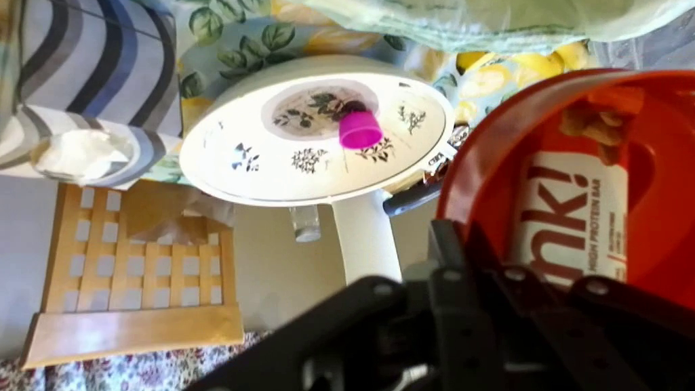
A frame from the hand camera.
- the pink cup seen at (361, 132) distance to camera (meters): 0.644
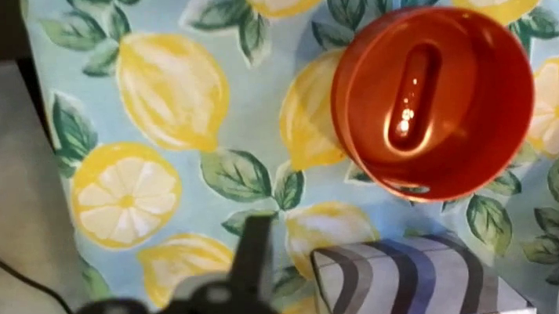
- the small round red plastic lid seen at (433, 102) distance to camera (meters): 0.400
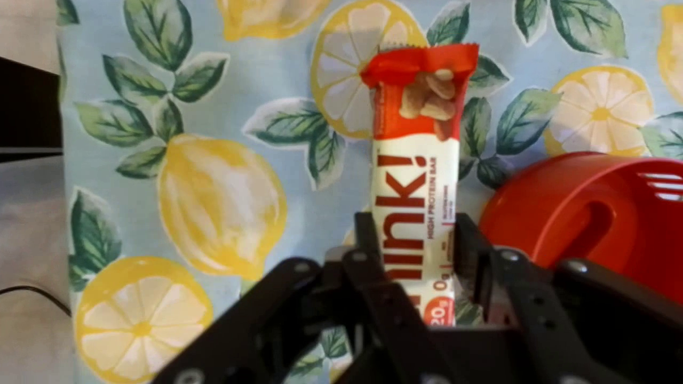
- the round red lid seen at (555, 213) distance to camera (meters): 0.179
